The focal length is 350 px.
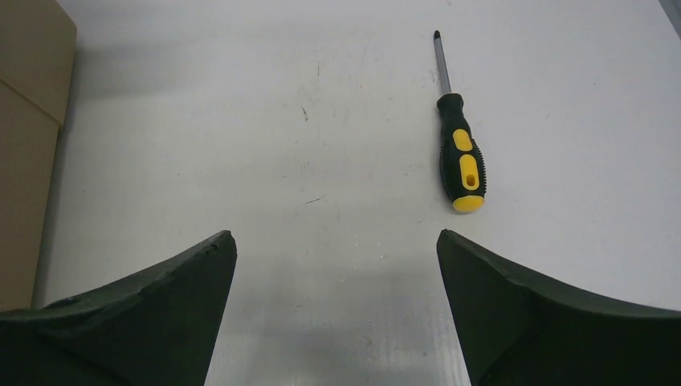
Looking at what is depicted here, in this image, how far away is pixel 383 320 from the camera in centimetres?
19.5

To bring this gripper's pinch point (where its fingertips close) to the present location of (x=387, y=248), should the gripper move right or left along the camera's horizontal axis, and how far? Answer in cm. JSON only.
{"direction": "right", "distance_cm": 2.9}

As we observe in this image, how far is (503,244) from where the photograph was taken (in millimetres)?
209

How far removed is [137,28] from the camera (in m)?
0.295

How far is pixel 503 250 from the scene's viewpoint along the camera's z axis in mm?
208

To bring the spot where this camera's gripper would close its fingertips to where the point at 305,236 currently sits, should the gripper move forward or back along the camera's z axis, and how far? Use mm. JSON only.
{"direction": "forward", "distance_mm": 67}

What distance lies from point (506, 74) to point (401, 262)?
0.167 m

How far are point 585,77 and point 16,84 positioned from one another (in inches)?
15.05

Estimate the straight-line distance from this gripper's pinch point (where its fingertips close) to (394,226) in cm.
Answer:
7.5

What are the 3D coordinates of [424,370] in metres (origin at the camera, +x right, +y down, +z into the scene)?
(0.044, 0.093, 0.184)

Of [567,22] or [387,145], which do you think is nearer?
[387,145]

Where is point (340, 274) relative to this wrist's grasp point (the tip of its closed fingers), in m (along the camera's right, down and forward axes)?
(0.001, 0.029, 0.056)

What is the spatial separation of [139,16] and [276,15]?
0.122 m

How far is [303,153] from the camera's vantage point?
239mm

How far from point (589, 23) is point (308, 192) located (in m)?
0.265

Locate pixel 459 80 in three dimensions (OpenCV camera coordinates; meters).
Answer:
(0.089, -0.086, 0.259)

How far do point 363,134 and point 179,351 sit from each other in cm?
18.1

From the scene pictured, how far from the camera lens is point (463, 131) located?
0.714ft

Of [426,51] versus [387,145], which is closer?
[387,145]

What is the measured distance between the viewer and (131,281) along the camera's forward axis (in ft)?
0.296

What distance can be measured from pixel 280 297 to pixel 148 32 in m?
0.253

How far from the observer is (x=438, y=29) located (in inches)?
11.04

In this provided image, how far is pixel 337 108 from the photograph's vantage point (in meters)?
0.253

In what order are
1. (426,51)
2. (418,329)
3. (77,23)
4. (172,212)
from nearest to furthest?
(418,329)
(172,212)
(426,51)
(77,23)

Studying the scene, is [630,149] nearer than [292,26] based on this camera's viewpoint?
Yes

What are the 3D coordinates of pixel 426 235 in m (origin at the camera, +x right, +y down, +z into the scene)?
(0.053, 0.024, 0.213)

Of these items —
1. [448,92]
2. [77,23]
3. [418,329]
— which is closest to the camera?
[418,329]
